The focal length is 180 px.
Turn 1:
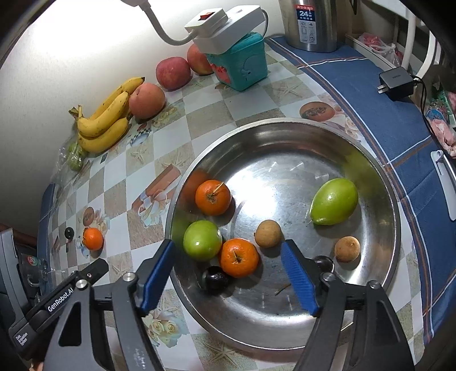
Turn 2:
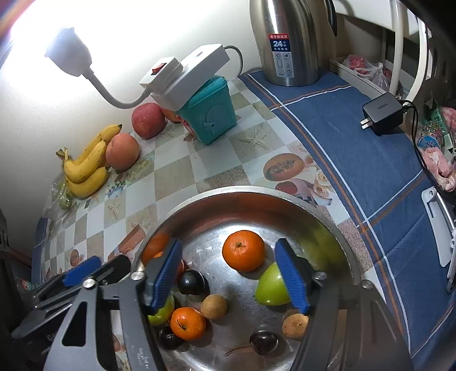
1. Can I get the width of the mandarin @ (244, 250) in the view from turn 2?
I'd say 40 millimeters.
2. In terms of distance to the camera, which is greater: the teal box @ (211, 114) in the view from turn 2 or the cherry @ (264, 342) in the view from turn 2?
The teal box sits farther back.
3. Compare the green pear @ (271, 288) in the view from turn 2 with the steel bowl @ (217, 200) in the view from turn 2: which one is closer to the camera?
The green pear is the nearer one.
